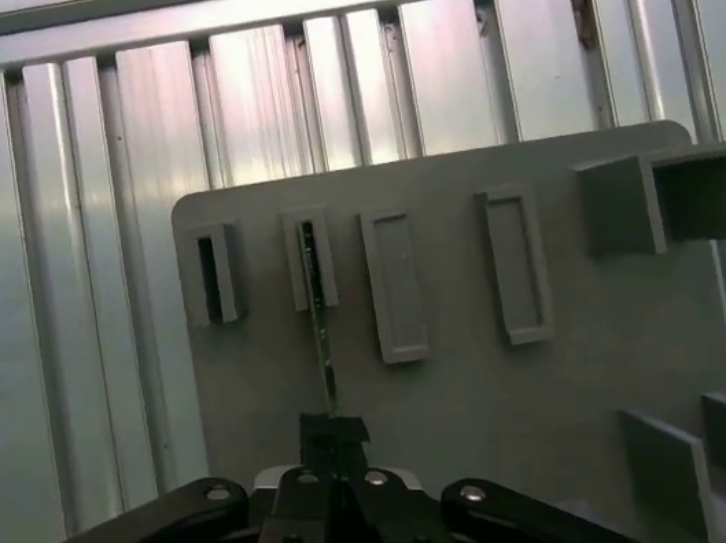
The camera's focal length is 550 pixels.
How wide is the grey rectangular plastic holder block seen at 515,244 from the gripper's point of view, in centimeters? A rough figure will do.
2 centimeters

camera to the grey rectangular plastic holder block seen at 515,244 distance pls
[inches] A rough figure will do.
8 inches

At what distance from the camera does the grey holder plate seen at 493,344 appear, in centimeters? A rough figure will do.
21 centimeters

